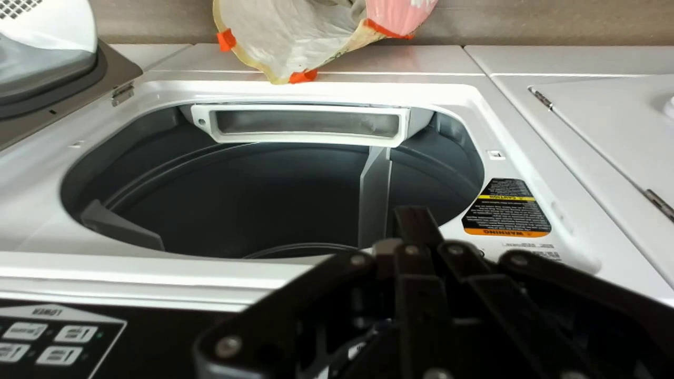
I'd like the distance from the camera to the label at (506, 208). -> 39.7 centimeters
Estimate the distance between the camera and the spot at (586, 111). -> 58.0 centimeters
depth of the washing machine at (157, 271) -> 28.8 centimeters
How far is the drum at (253, 205) away from the label at (506, 208)? -> 63.1 centimeters
